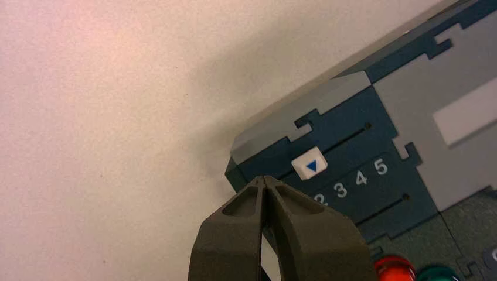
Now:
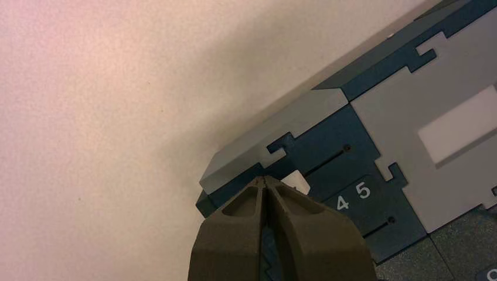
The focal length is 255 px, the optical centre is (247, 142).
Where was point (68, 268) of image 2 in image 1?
[85, 244]
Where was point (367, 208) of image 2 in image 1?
[384, 184]
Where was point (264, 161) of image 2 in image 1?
[291, 136]
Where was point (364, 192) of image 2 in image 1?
[382, 169]
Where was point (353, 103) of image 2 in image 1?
[375, 85]
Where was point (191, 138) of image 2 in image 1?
[213, 121]
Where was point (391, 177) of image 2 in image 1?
[407, 155]
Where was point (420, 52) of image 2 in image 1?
[438, 41]
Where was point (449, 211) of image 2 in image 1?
[459, 190]
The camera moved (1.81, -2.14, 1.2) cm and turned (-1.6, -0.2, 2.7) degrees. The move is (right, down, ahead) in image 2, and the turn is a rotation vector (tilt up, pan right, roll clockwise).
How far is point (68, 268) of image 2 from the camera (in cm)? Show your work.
Same point in image 1: (85, 244)
Lens distortion: small
With the camera's turn undone = (85, 244) rotated by (1.6, 0.2, -2.7) degrees = (93, 243)
Disparity in x = 93 − 68 = 25 px
Pixels from centre = 93 − 247 = -154 px
Depth = (focal length × move right − pixels from centre × move ahead) ÷ disparity = (255 × 1.81 − (-154) × 1.2) ÷ 25 = (461.55 − (-184.8)) ÷ 25 = 646.35 ÷ 25 = 25.9 cm
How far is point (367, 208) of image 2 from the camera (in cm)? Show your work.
Same point in image 1: (384, 184)
Lens distortion: small
With the camera's turn undone = (384, 184) rotated by (1.6, 0.2, -2.7) degrees = (386, 170)
Disparity in y = 170 − 208 = -38 px
Pixels from centre = 170 − 142 = 28 px
Depth = (focal length × move down − pixels from centre × move ahead) ÷ disparity = (255 × (-2.14) − 28 × 1.2) ÷ (-38) = (-545.7 − 33.6) ÷ (-38) = -579.3 ÷ (-38) = 15.2 cm
